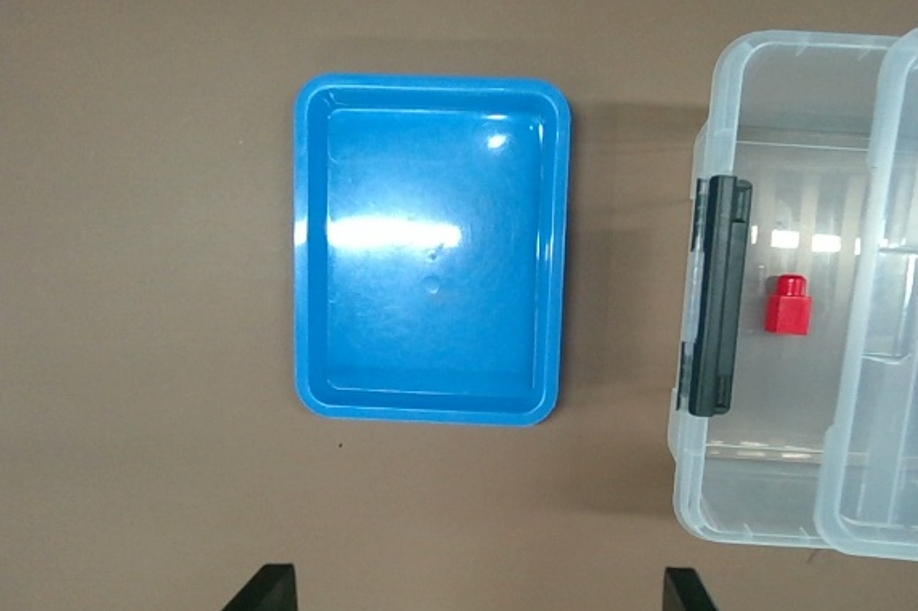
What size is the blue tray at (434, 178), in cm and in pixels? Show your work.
True size ≈ 32.8 cm
Opposite edges: (423, 418), (434, 77)
Apparent size = √((434 - 423)² + (418 - 77)²) = 341 px
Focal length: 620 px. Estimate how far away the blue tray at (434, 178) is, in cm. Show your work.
Distance = focal length × true size / apparent size = 620 × 32.8 / 341 = 59.6 cm
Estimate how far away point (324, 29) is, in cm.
60.7
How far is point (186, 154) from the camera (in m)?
0.625
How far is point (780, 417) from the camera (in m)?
0.646
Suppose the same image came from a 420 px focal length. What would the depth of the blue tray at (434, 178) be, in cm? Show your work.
Distance = focal length × true size / apparent size = 420 × 32.8 / 341 = 40.4 cm
